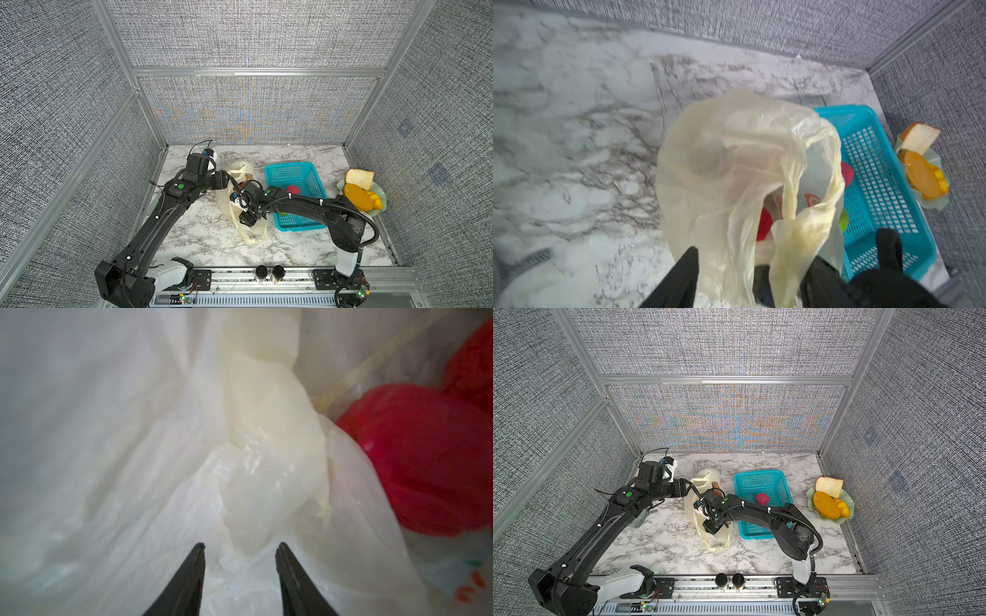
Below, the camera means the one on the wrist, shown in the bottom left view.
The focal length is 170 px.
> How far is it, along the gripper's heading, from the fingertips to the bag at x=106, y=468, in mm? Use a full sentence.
The remaining forward travel before the fingers are even with the bag at x=106, y=468 is 94 millimetres.
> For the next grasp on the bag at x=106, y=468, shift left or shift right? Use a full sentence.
Horizontally, the bag at x=106, y=468 is offset from the gripper to the left.
